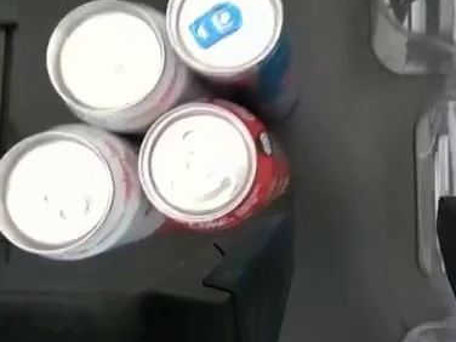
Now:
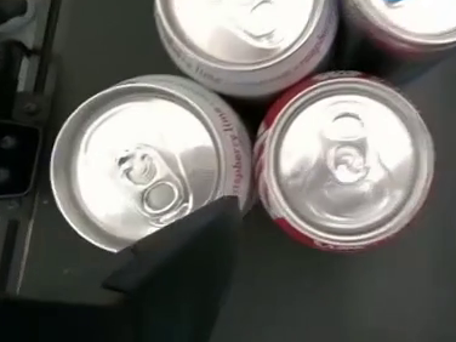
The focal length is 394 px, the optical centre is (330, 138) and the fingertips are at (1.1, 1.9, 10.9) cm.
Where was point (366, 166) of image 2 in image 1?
[211, 165]
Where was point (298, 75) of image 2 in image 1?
[163, 108]
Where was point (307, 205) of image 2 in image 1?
[177, 200]
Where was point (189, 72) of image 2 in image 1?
[84, 119]
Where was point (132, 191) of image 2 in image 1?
[52, 209]
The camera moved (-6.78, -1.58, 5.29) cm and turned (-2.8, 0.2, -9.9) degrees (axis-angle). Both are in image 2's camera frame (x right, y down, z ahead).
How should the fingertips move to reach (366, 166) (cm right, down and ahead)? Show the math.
Match in image 1: (211, 165)
Lens distortion: small
With the camera's turn undone = (211, 165) rotated by (2.8, -0.2, 9.9) degrees = (208, 125)
Shift in x = 208 - 366 = -158 px
Pixels from centre = 208 - 330 = -122 px
Depth = (focal length * move right - pixels from centre * move ahead) / shift = (394 * (-6.78) - (-122) * 5.29) / (-158) = (-2671.32 - (-645.38)) / (-158) = -2025.94 / (-158) = 12.8 cm
Right of the camera = (x - centre x) * depth / focal length = (366 - 330) * 12.8 / 394 = 1.2 cm
Down from the camera = (y - centre y) * depth / focal length = (166 - 138) * 12.8 / 394 = 0.9 cm
Offset = (right, down, depth) - fingertips = (1.2, 0.9, 12.8) - (1.1, 1.9, 10.9) = (0.1, -1.0, 1.9) cm
Would the fingertips close on that exact spot? no
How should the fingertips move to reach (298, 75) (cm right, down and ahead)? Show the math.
Match in image 1: (163, 108)
Lens distortion: small
With the camera's turn undone = (163, 108) rotated by (2.8, -0.2, 9.9) degrees = (170, 60)
Shift in x = 170 - 298 = -128 px
Pixels from centre = 170 - 330 = -160 px
Depth = (focal length * move right - pixels from centre * move ahead) / shift = (394 * (-6.78) - (-160) * 5.29) / (-128) = (-2671.32 - (-846.4)) / (-128) = -1824.92 / (-128) = 14.3 cm
Right of the camera = (x - centre x) * depth / focal length = (298 - 330) * 14.3 / 394 = -1.2 cm
Down from the camera = (y - centre y) * depth / focal length = (75 - 138) * 14.3 / 394 = -2.3 cm
Offset = (right, down, depth) - fingertips = (-1.2, -2.3, 14.3) - (1.1, 1.9, 10.9) = (-2.3, -4.2, 3.4) cm
Would the fingertips close on that exact spot? no
